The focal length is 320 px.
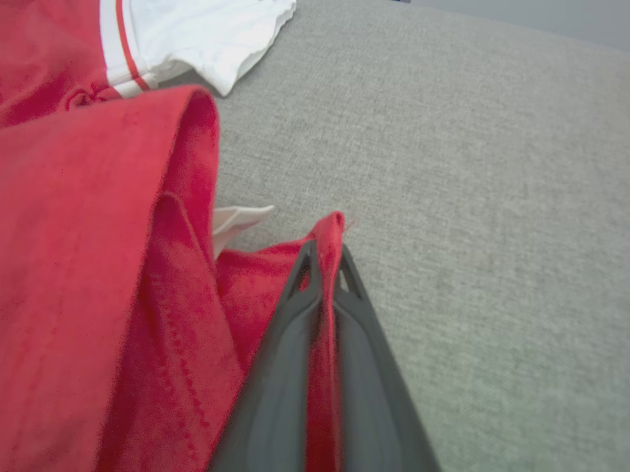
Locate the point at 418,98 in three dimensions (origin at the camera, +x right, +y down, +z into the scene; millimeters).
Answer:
(53, -71, 162)

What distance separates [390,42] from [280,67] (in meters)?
0.078

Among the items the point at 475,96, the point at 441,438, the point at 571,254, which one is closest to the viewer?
the point at 441,438

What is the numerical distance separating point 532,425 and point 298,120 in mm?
142

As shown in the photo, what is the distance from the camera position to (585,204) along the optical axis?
127 mm

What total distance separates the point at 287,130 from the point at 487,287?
0.339 feet

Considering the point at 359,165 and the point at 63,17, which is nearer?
the point at 359,165

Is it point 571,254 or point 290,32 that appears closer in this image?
point 571,254

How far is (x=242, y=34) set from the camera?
19.3 cm

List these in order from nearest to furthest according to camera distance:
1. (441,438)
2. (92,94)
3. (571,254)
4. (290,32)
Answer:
1. (441,438)
2. (571,254)
3. (92,94)
4. (290,32)

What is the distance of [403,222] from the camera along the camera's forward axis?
0.391 ft

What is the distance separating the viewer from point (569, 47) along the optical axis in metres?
0.219

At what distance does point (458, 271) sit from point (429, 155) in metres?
0.056

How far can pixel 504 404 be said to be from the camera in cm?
8.9

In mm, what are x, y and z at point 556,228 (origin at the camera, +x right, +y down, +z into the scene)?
(94, -3, 120)

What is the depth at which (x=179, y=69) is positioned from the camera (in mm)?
156

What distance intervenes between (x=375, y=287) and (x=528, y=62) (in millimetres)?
197

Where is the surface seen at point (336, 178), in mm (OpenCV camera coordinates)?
(9, -24, 130)

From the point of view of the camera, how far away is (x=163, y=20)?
204 millimetres

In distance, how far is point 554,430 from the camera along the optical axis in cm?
8.6

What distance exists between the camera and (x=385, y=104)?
15.8cm

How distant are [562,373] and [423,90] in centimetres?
14.2
